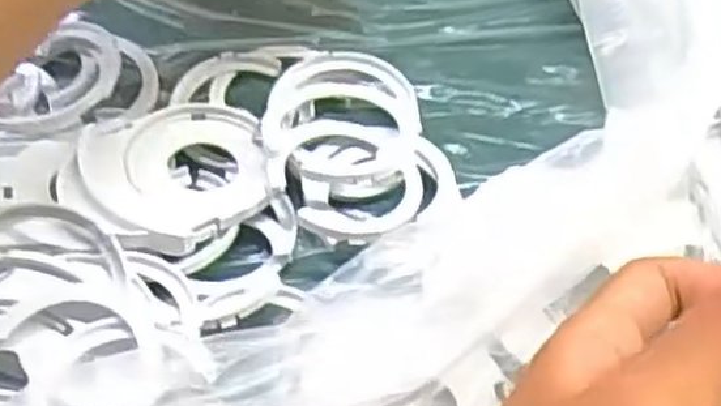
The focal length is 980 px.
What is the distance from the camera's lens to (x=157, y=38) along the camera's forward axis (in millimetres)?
360

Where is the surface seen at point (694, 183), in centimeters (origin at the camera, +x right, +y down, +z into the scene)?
(10.3, -0.6, 29.9)

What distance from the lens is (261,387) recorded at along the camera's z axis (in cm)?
26.8

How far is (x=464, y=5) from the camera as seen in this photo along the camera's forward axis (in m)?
0.380

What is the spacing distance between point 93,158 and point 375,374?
0.365 ft

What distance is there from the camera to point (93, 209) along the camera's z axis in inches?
11.53

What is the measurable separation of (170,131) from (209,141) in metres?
0.013

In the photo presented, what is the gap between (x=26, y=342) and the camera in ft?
0.886

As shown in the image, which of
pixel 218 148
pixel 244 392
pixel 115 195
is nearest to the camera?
pixel 244 392

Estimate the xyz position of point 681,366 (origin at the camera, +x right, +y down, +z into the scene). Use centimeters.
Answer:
(6.2, 3.2, 18.8)

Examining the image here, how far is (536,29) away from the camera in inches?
14.73

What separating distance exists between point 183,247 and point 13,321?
51 millimetres

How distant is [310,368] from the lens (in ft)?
0.900

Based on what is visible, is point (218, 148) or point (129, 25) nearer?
point (218, 148)

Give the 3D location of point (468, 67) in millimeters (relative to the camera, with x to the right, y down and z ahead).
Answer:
(40, -51, 364)

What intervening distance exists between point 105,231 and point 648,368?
15.9 centimetres

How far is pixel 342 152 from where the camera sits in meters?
0.326

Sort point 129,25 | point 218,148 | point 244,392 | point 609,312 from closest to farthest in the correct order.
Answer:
point 609,312 → point 244,392 → point 218,148 → point 129,25

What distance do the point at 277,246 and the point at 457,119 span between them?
0.086 meters

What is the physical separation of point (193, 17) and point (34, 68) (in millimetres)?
63

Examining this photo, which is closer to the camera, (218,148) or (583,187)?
(583,187)

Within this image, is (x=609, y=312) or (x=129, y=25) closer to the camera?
(x=609, y=312)

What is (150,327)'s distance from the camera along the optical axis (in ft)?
0.891
